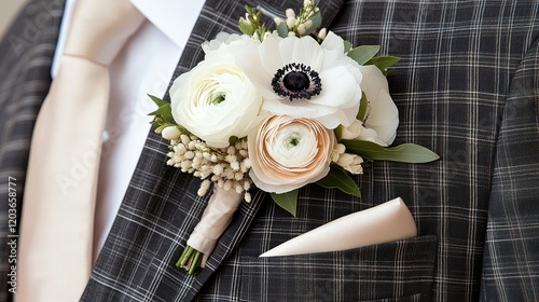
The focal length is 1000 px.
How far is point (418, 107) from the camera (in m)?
0.541
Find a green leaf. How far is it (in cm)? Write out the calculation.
Location: (390, 152)
Endpoints: (340, 141), (439, 158)
Apparent size = √((439 − 340)² + (158 − 141)²) = 100 px
Actual size ≈ 5.3 cm
Depth = focal length × actual size ÷ apparent size = 1000 × 5.3 ÷ 100 = 53.0 cm
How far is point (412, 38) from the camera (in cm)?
55.2
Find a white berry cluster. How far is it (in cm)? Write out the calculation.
Location: (212, 163)
Endpoints: (170, 148), (250, 180)
Apparent size = √((250 − 170)² + (180 − 148)²) = 86 px
Actual size ≈ 4.4 cm
Depth = focal length × actual size ÷ apparent size = 1000 × 4.4 ÷ 86 = 51.2 cm
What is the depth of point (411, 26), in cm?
55.5
